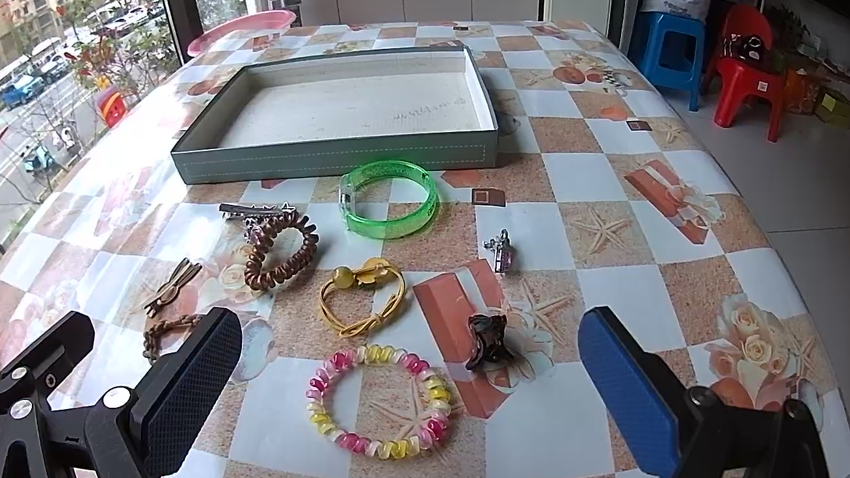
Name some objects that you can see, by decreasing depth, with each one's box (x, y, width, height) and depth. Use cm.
1. blue plastic stool: [631, 12, 75, 99]; 140.8 cm
2. red plastic chair: [187, 10, 108, 47]; 127.7 cm
3. green plastic bracelet: [339, 160, 100, 80]; 30.2 cm
4. yellow hair tie: [319, 258, 87, 80]; 24.3 cm
5. brown coiled hair tie: [245, 209, 74, 82]; 23.6 cm
6. pink yellow beaded bracelet: [306, 345, 145, 115]; 16.3 cm

